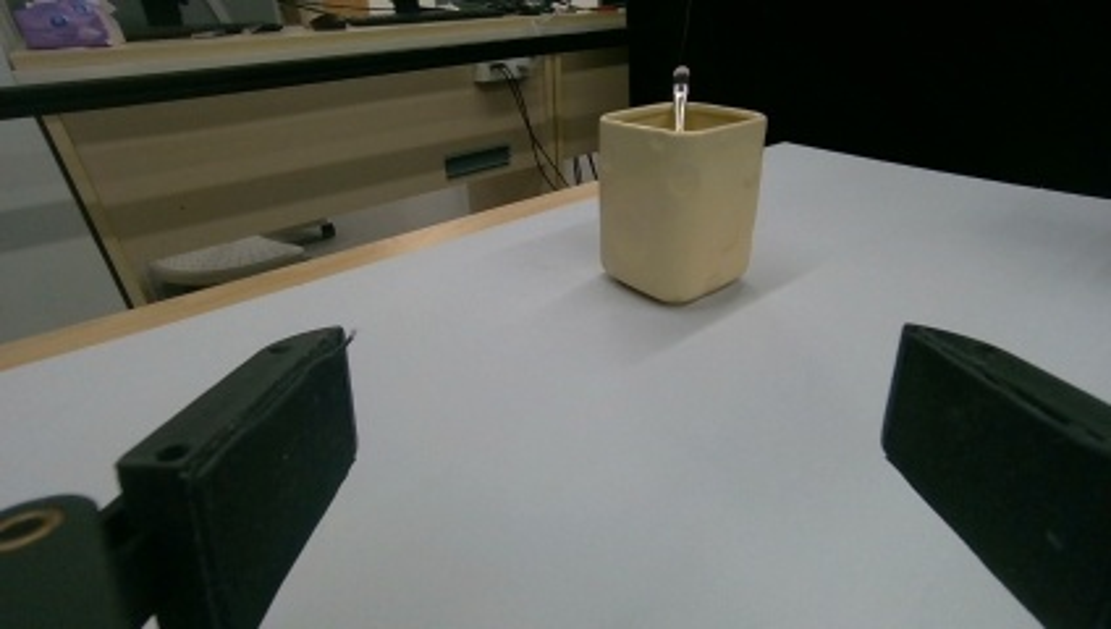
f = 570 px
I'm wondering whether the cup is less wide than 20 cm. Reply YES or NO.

YES.

